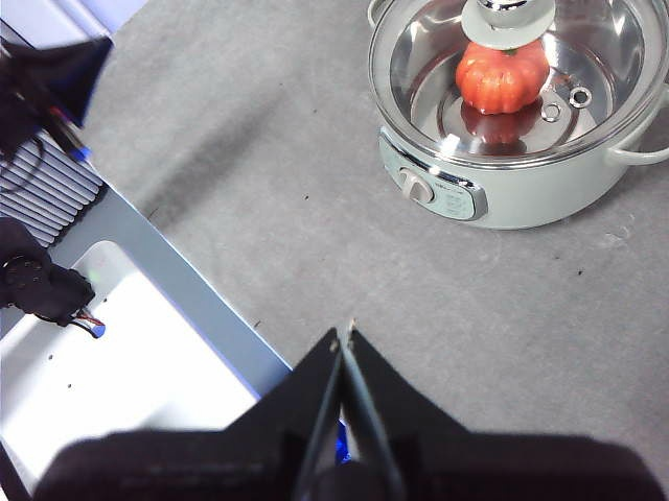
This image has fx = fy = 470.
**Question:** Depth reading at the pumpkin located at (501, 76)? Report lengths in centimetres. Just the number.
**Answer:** 42.8

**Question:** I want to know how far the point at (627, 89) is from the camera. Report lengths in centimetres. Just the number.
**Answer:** 39.1

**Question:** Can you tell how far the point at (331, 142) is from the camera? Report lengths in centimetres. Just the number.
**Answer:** 57.6

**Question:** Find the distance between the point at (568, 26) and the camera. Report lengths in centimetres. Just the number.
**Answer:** 45.1

